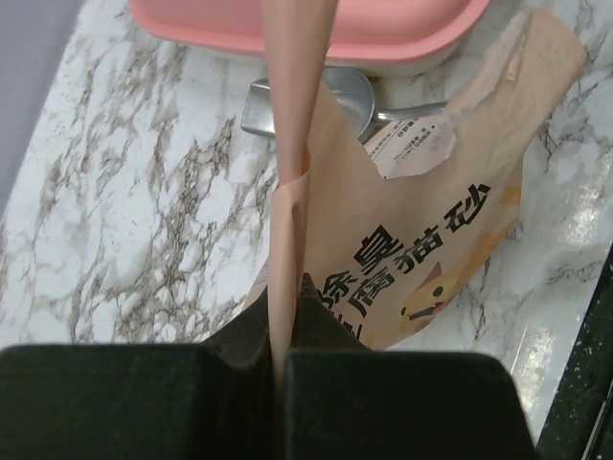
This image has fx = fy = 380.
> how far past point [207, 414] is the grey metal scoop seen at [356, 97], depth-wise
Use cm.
Approximately 32.5 cm.
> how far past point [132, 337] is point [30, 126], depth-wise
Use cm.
Approximately 10.8 cm.
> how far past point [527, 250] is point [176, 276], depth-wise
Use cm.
Approximately 11.7 cm.
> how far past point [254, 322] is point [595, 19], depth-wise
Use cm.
Approximately 21.9 cm.
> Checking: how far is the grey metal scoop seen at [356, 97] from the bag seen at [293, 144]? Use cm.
Approximately 30.8 cm.
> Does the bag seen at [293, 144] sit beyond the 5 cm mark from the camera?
Yes.
